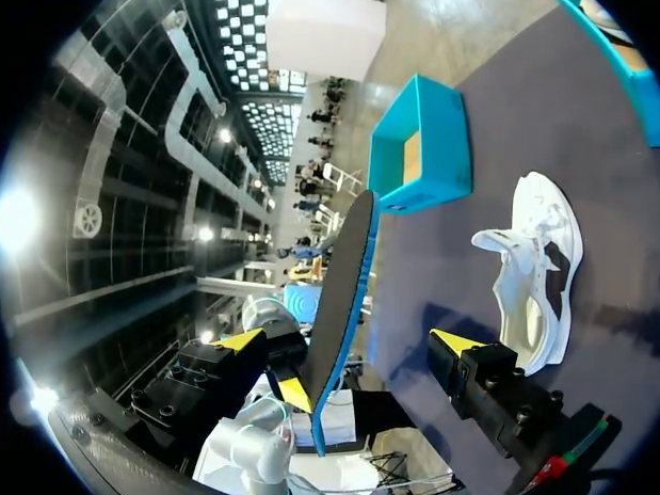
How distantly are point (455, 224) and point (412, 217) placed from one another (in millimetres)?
233

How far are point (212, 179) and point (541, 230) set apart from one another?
7203 mm

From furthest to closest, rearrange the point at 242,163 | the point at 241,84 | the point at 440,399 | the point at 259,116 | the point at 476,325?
1. the point at 242,163
2. the point at 259,116
3. the point at 241,84
4. the point at 440,399
5. the point at 476,325

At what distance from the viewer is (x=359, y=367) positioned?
3.384 meters

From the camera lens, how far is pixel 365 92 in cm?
444.9

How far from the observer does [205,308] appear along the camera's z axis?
6169 mm

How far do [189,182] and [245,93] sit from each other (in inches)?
146.65

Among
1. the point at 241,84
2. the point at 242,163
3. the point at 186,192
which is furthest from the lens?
the point at 242,163

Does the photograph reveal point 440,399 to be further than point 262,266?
No

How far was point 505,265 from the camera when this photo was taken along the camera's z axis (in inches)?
8.46

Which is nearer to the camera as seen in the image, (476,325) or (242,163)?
(476,325)

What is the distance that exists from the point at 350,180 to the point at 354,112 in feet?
7.606

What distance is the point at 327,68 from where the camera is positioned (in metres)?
4.481

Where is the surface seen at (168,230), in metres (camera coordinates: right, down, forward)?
(-3.899, -0.411, 4.395)

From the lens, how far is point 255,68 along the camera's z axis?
4713mm

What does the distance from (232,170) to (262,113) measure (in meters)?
2.186

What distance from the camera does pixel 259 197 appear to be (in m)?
7.293

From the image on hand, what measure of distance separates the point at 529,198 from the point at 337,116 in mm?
7504

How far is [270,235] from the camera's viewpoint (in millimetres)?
7135

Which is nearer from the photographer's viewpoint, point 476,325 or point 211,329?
point 476,325

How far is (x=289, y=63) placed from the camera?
4.294 m

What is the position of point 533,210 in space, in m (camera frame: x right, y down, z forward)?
(0.246, -0.047, 0.187)

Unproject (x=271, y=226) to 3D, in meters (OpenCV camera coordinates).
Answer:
(-1.907, -0.674, 7.105)
